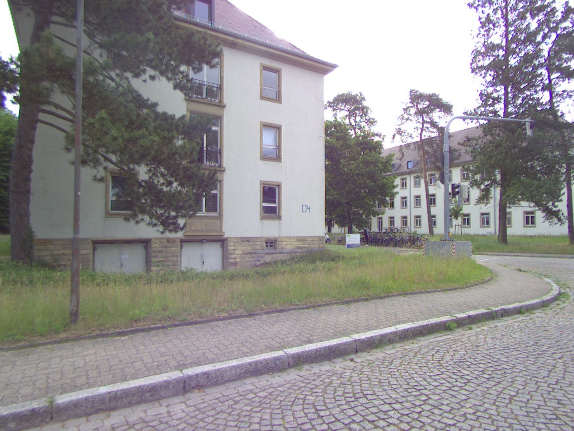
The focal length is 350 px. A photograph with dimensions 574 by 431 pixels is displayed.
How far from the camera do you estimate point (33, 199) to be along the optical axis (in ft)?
49.1

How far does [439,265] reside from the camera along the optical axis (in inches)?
409

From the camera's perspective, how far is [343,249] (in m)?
22.4

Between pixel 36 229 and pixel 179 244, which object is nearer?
pixel 36 229

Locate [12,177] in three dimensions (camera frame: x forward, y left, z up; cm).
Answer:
(1146, 918, 120)

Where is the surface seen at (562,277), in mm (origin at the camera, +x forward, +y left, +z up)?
(12199, -9199, -1999)

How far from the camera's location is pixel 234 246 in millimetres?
20093

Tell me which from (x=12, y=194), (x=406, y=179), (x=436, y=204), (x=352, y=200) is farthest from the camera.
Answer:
(x=406, y=179)

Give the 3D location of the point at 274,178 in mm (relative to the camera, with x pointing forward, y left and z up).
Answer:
(21763, 754, 2177)

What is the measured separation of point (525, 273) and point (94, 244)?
17.9 m

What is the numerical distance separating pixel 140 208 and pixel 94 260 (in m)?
8.57

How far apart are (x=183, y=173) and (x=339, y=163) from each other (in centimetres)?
2367

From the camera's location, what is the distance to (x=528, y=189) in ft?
78.4

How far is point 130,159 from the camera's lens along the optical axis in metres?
8.63

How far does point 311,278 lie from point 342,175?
3118 centimetres

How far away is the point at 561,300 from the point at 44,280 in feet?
38.1

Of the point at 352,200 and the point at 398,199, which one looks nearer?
the point at 352,200

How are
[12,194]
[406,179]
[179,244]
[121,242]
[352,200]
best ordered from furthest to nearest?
[406,179], [352,200], [179,244], [121,242], [12,194]

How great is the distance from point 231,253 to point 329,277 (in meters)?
12.5

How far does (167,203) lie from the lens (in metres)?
10.5

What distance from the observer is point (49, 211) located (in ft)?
50.1

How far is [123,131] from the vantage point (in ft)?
29.3

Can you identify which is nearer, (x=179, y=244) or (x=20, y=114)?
(x=20, y=114)
